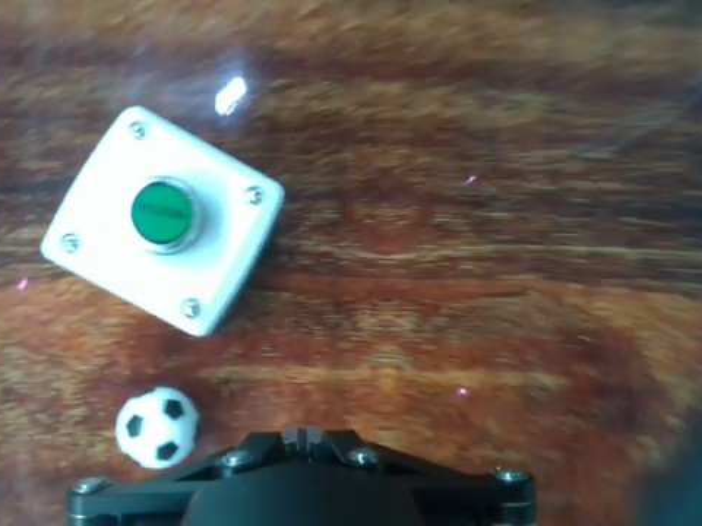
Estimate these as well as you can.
Query: How much distance lies between the soccer ball at (157, 427) and the spot at pixel (3, 129), point to point in m? If it isn't there, say "None".
Result: 0.167 m.
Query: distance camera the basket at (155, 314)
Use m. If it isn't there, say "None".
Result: None
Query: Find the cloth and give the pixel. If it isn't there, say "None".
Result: None
Query: camera to the spot at pixel (647, 44) distance pls
Use m.
Result: 0.381 m.
Query: 0.2 m — is the spot at pixel (445, 152) closer than that to the camera? Yes or no?
Result: No.
